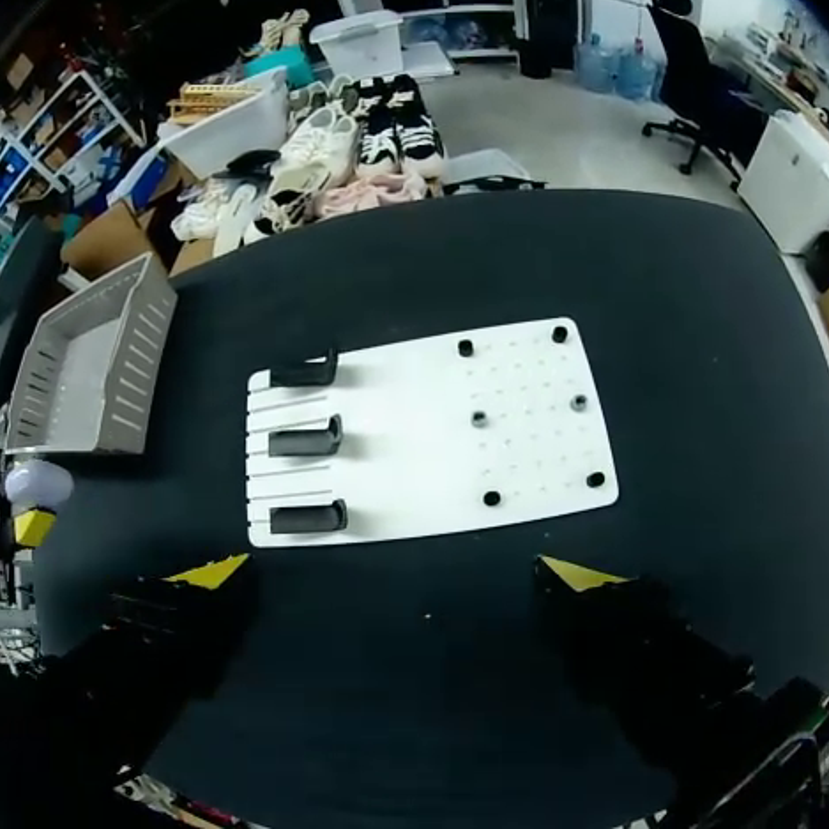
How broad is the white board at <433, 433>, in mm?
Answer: about 160 millimeters
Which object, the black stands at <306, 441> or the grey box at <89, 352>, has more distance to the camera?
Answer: the grey box
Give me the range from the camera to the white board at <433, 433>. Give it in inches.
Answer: about 11.2 inches
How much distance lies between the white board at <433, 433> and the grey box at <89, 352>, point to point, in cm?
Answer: about 55.9 centimeters
